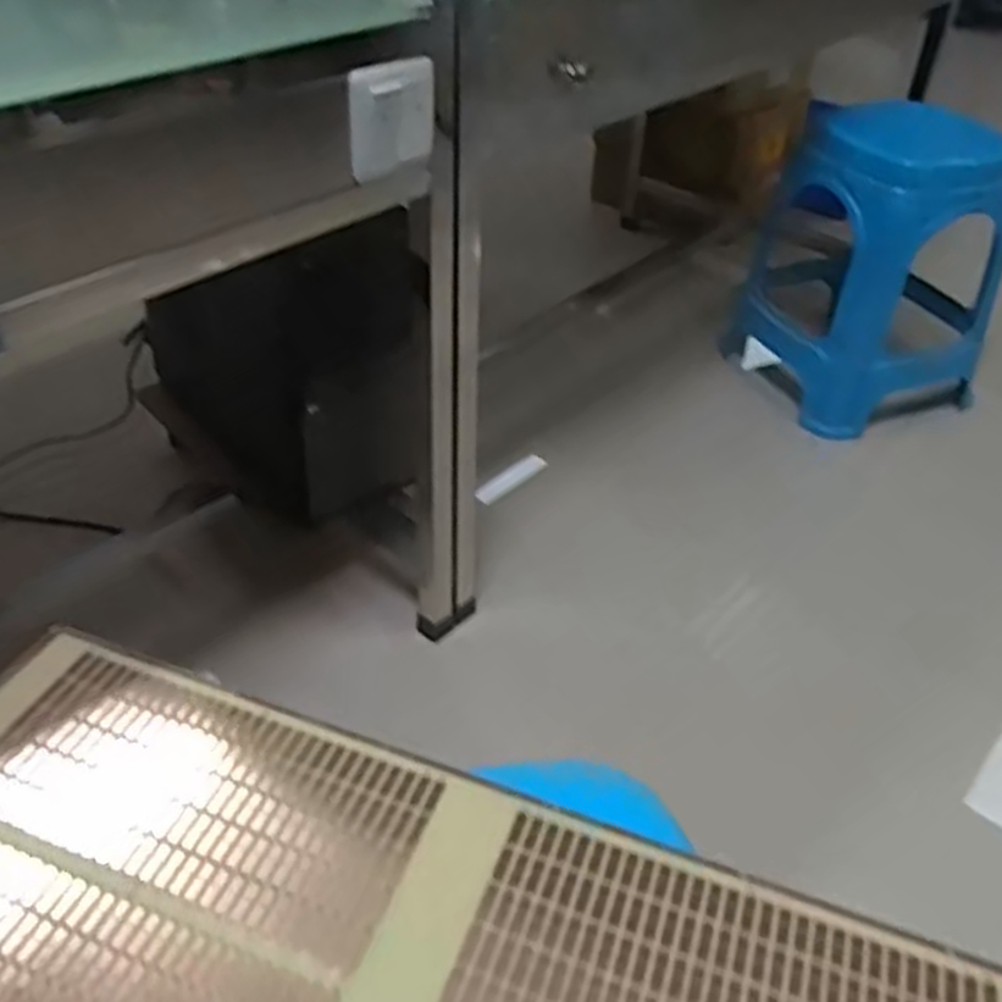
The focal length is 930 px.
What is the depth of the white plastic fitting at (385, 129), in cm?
75.7
